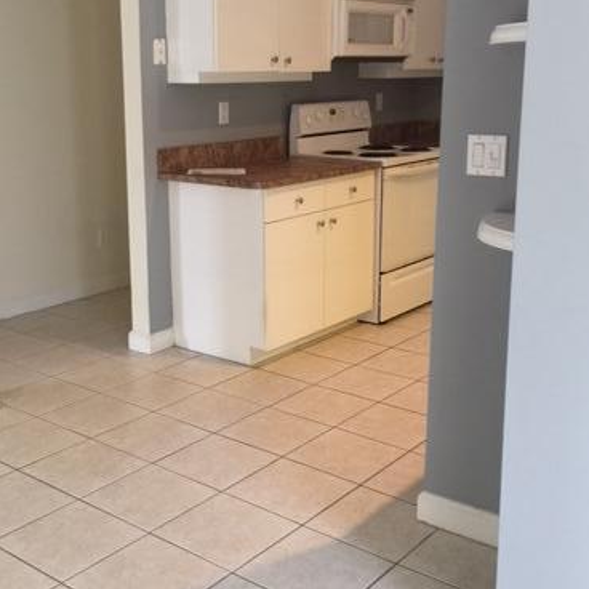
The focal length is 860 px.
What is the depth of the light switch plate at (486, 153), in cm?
239.4
